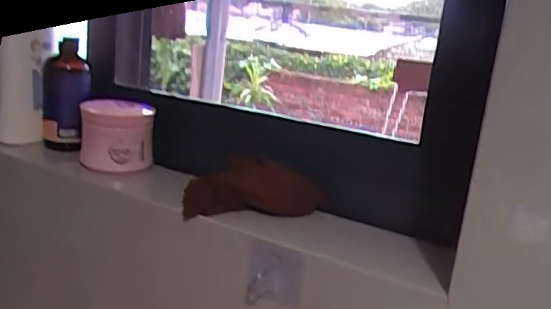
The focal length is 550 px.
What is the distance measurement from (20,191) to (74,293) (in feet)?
0.566

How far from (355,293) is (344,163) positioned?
18.5cm

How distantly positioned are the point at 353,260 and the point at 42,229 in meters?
0.435

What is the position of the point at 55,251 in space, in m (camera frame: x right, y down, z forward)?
(-0.294, 0.129, 0.730)

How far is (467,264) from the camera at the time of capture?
518 millimetres

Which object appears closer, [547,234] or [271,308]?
[547,234]

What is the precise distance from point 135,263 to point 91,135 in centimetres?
18.9

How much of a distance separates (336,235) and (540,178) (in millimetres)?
230

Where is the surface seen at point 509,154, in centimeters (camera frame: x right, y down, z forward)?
(20.1, 0.0, 47.0)

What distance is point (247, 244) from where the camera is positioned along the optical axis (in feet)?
2.020

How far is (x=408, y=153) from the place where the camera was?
61.9cm

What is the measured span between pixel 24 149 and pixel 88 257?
0.757 ft

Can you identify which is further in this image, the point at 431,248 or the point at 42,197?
the point at 42,197

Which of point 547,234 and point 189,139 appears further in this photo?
point 189,139

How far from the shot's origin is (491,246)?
1.685 ft

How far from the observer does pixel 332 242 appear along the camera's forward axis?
0.604m

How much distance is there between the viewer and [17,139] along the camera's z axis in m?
0.847

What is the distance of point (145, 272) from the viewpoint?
69.0 cm

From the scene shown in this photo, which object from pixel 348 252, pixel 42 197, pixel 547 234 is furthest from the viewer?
pixel 42 197

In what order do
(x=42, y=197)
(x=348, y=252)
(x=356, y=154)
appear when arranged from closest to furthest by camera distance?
(x=348, y=252)
(x=356, y=154)
(x=42, y=197)

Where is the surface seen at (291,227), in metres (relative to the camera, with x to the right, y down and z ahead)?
(0.018, 0.086, 0.638)

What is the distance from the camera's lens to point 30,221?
29.52 inches

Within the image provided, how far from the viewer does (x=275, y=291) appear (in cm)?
60.7
